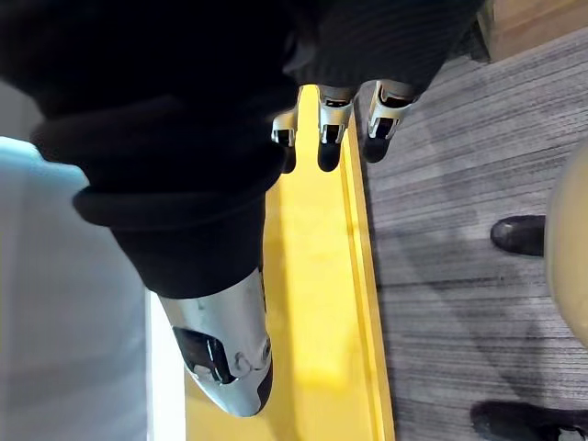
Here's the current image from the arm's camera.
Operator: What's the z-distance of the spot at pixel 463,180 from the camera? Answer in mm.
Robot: Roughly 563 mm.
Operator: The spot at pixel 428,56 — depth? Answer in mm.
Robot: About 62 mm.
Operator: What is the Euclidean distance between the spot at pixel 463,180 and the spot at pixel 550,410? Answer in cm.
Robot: Best guess: 42.6 cm.
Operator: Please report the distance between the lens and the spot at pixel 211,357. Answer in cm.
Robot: The spot at pixel 211,357 sits about 6.7 cm away.
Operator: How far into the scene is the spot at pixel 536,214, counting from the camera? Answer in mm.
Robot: 495 mm from the camera.
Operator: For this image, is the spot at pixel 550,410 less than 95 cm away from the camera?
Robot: yes
